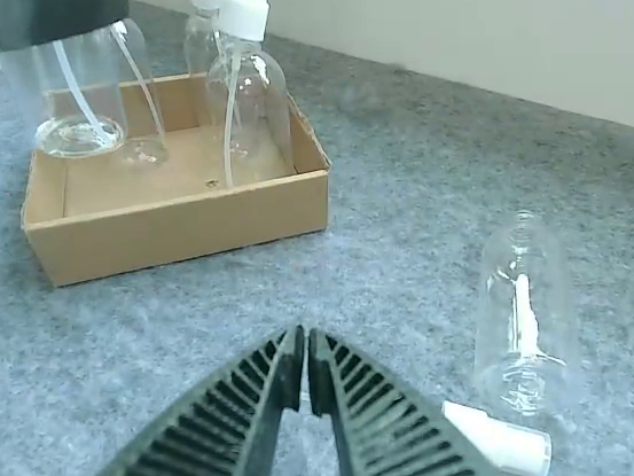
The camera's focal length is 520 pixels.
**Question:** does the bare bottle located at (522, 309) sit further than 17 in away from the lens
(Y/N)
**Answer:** N

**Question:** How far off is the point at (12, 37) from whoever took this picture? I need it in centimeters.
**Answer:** 16.4 cm

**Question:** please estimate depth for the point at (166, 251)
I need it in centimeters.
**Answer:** 27.8 cm

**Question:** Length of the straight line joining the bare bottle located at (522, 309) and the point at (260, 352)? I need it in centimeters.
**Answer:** 17.7 cm

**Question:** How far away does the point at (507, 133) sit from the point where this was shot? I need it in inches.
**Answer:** 14.9 in

